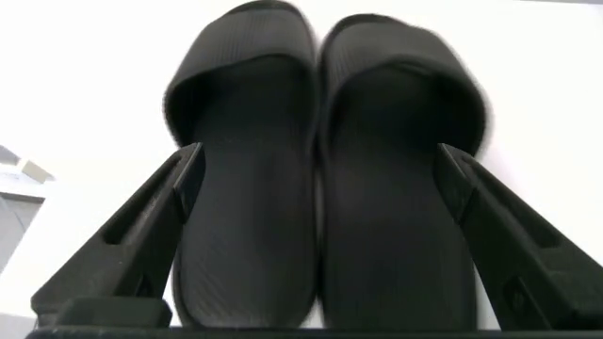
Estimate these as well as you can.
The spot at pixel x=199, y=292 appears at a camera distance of 16.5 cm.
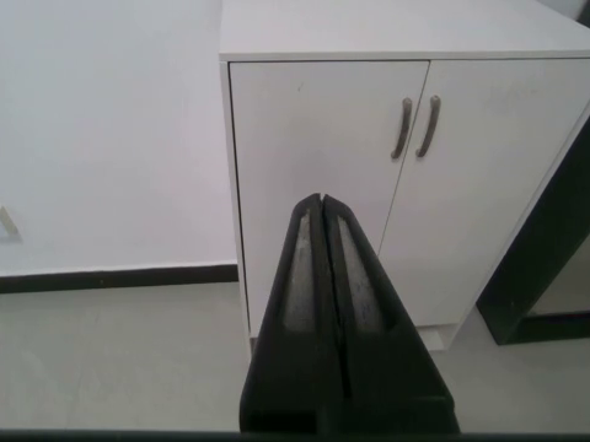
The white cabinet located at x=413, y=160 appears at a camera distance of 55.1 cm.
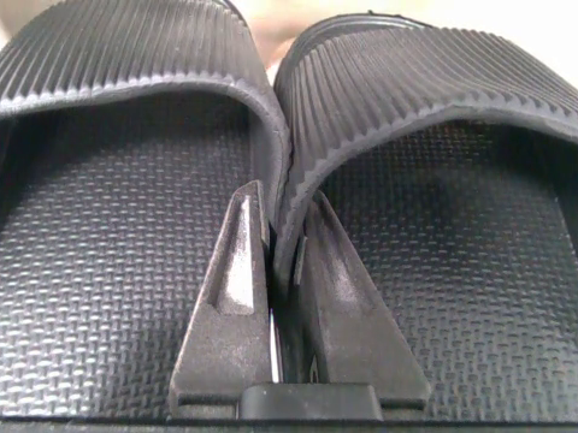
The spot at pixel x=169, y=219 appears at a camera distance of 21.1 cm.
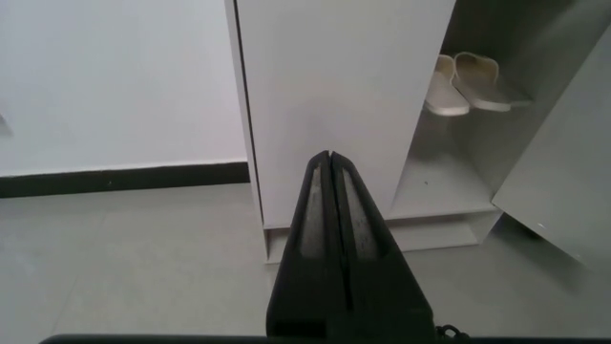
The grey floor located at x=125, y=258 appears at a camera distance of 65.5 cm.
